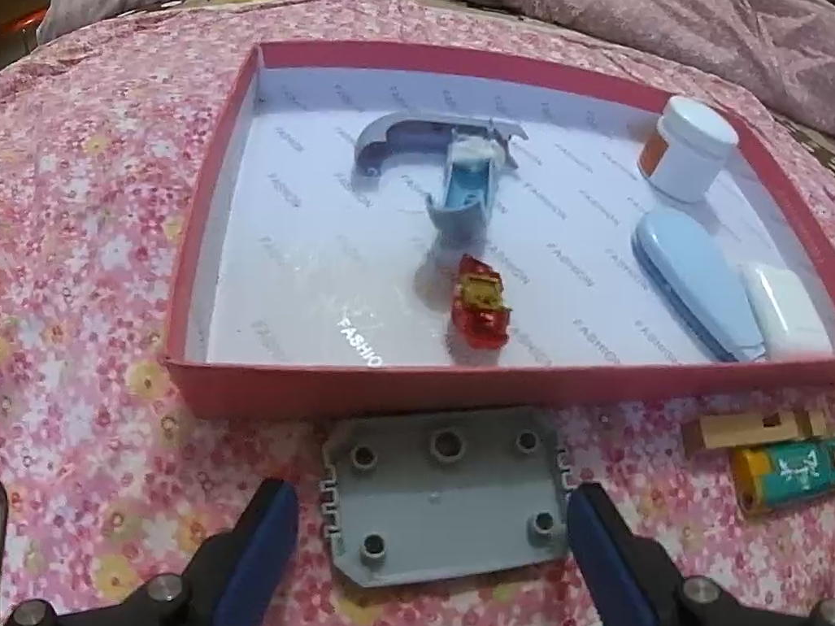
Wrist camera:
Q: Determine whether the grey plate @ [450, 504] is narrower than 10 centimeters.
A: Yes.
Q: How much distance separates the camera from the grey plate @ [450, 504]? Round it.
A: ~13 centimeters.
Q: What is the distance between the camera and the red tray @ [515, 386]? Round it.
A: ~13 centimeters.
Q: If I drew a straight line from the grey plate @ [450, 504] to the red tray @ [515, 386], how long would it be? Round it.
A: ~4 centimeters.
